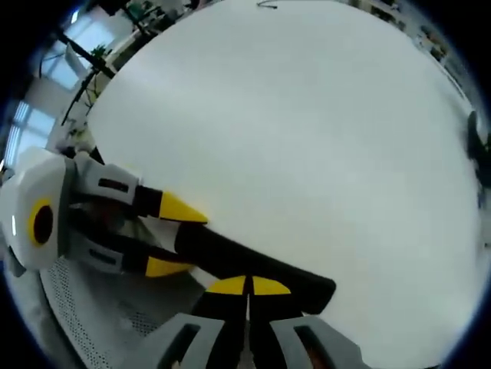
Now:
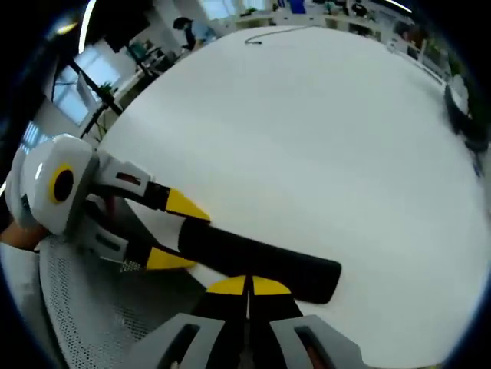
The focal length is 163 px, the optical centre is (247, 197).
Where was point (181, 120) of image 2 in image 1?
[176, 90]
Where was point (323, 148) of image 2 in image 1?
[338, 150]
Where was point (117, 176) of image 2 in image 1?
[100, 183]
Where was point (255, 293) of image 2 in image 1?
on the gripper
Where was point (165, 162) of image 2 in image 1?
[157, 141]
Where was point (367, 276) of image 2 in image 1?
[354, 290]
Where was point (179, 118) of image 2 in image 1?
[174, 87]
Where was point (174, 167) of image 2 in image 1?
[167, 149]
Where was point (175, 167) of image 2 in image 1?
[168, 148]
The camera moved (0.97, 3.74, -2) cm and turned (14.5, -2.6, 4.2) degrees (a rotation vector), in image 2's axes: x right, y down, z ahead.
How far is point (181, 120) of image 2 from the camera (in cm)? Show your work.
Match in image 1: (176, 90)
Lens distortion: too large to triangulate
Depth ≈ 26.7 cm
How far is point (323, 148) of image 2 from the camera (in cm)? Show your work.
Match in image 1: (338, 150)
Lens distortion: too large to triangulate
Depth ≈ 16.4 cm
